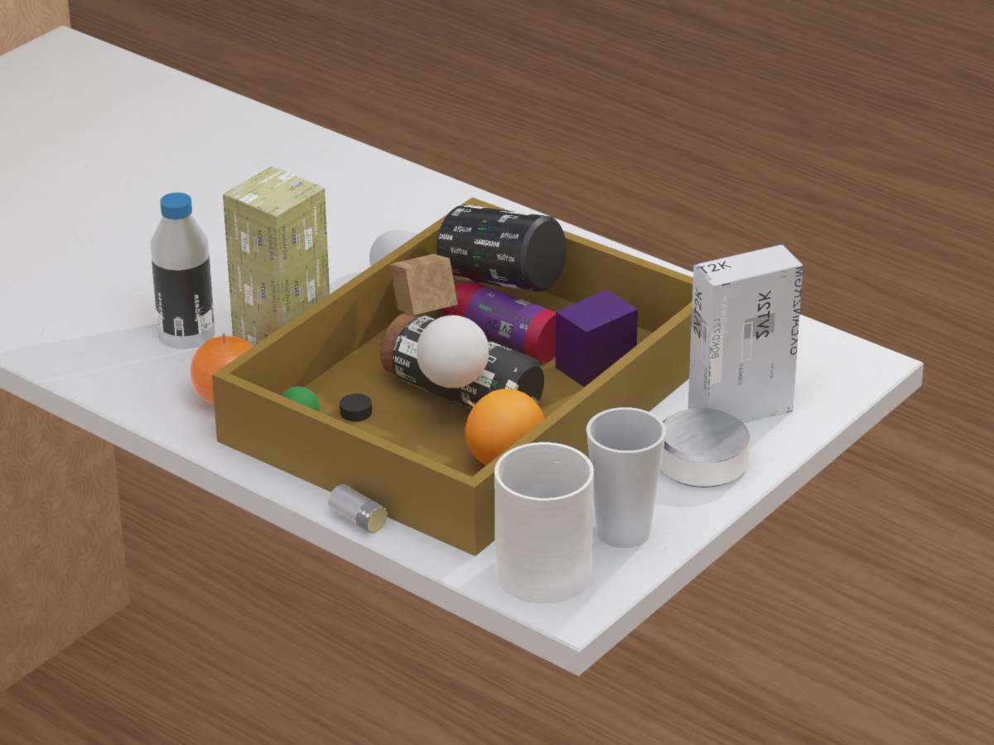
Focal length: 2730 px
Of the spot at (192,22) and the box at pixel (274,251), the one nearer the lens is the box at pixel (274,251).
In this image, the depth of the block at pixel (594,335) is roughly 2.58 m.
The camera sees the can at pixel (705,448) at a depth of 2.47 m.
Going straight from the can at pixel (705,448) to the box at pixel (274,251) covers 0.44 m.
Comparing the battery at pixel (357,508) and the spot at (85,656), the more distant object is the spot at (85,656).
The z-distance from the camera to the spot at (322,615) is 3.74 m.
